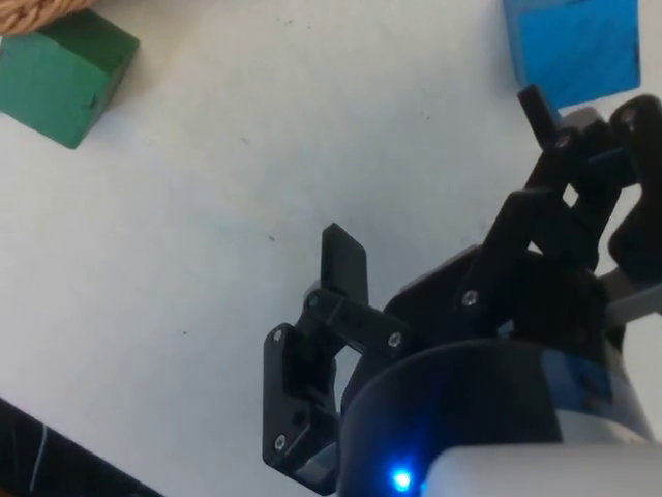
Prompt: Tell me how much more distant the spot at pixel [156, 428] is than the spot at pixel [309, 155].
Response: Close to 165 millimeters.

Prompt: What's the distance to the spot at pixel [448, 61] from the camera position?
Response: 334 millimeters.

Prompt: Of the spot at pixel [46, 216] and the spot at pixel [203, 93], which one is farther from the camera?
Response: My answer is the spot at pixel [46, 216].

